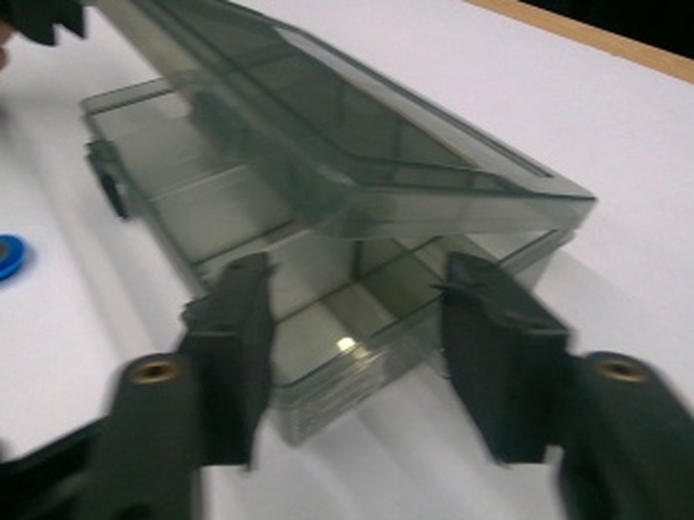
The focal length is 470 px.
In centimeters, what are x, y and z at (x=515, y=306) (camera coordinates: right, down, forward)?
(2.6, 0.7, 7.6)

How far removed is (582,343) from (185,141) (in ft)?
0.638

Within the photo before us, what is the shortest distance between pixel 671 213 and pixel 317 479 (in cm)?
22.0

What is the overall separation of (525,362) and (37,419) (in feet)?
0.531

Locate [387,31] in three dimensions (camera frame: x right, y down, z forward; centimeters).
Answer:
(3.4, -19.7, 40.8)

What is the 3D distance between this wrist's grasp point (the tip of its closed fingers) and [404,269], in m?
0.085

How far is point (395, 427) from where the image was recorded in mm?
160

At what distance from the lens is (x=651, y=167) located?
0.904 feet

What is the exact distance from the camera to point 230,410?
6.8 centimetres

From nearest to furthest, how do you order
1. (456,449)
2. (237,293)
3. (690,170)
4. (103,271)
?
(237,293), (456,449), (103,271), (690,170)

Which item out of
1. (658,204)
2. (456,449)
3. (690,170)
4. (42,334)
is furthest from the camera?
(690,170)

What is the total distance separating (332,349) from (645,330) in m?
0.125

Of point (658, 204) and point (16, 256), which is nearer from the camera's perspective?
point (16, 256)

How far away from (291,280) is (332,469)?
0.068 meters

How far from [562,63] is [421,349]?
0.999 ft

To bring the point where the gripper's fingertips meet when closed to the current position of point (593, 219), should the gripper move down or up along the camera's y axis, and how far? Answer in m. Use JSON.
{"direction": "up", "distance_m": 0.026}

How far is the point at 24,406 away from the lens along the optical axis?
157 mm

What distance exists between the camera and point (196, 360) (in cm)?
6.7

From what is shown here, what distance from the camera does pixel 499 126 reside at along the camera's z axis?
0.984ft

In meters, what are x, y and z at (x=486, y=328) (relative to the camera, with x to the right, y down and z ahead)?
(0.022, 0.011, 0.075)

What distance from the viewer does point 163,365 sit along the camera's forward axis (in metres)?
0.064

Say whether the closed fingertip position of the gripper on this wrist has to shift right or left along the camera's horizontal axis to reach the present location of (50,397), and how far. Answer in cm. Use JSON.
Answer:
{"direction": "left", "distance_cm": 10.7}

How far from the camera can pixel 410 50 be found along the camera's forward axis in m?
0.380

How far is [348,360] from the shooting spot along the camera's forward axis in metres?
0.129

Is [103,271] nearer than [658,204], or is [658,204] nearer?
[103,271]

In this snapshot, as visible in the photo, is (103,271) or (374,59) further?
(374,59)

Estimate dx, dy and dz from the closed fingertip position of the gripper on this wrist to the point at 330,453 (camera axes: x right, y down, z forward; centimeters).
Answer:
(-0.7, 5.7, 4.0)
